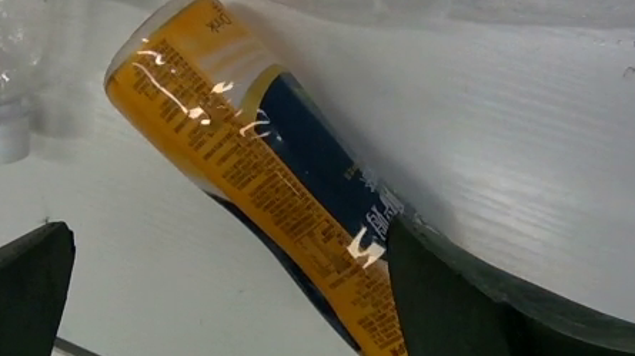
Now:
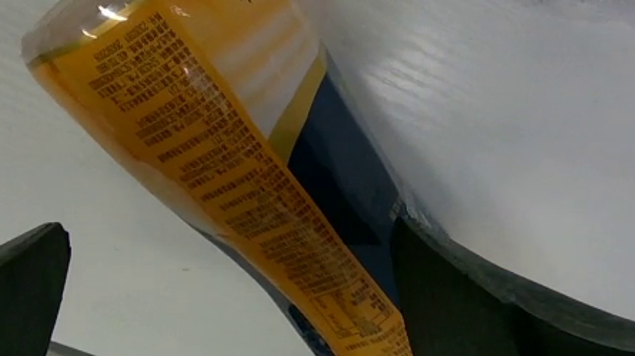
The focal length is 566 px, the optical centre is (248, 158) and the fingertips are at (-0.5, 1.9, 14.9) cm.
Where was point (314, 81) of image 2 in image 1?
[268, 78]
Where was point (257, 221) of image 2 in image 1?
[242, 173]
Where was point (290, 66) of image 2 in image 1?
[248, 67]
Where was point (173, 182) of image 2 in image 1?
[184, 147]
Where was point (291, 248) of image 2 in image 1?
[270, 195]
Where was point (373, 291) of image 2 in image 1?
[338, 230]
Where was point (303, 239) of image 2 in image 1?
[275, 186]
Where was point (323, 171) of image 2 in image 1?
[282, 136]
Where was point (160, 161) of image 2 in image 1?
[175, 133]
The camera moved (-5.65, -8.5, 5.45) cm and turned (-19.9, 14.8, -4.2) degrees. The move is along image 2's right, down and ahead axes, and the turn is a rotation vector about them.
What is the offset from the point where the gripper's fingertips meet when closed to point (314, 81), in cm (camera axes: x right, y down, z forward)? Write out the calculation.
Match in image 1: (268, 78)
Lens distortion: small
With the camera's turn undone = (268, 78) rotated by (19.9, -14.8, 4.2) degrees = (126, -152)
Disparity in y = -152 - 81 = -233 px
Pixels from centre = -152 - 158 = -310 px
Depth = (focal length * move down - pixels from centre * move ahead) / disparity = (566 * (-8.5) - (-310) * 5.45) / (-233) = (-4811 - (-1689.5)) / (-233) = -3121.5 / (-233) = 13.4 cm
Right of the camera = (x - centre x) * depth / focal length = (314 - 248) * 13.4 / 566 = 1.6 cm
Down from the camera = (y - centre y) * depth / focal length = (81 - 158) * 13.4 / 566 = -1.8 cm
From the fingertips = (right, down, depth) - fingertips = (1.6, -1.8, 13.4) - (-0.5, 1.9, 14.9) = (2.1, -3.7, -1.5) cm
If I closed now, would that point be between the fingertips? no
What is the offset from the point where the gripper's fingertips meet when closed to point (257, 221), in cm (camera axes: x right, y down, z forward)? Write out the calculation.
Match in image 1: (242, 173)
Lens distortion: small
With the camera's turn undone = (242, 173) rotated by (19.9, -14.8, 4.2) degrees = (93, -41)
Disparity in y = -41 - 221 = -262 px
Pixels from centre = -41 - 158 = -199 px
Depth = (focal length * move down - pixels from centre * move ahead) / disparity = (566 * (-8.5) - (-199) * 5.45) / (-262) = (-4811 - (-1084.55)) / (-262) = -3726.45 / (-262) = 14.2 cm
Right of the camera = (x - centre x) * depth / focal length = (257 - 248) * 14.2 / 566 = 0.2 cm
Down from the camera = (y - centre y) * depth / focal length = (221 - 158) * 14.2 / 566 = 1.6 cm
From the fingertips = (right, down, depth) - fingertips = (0.2, 1.6, 14.2) - (-0.5, 1.9, 14.9) = (0.7, -0.3, -0.7) cm
If I closed now, would that point be between the fingertips? yes
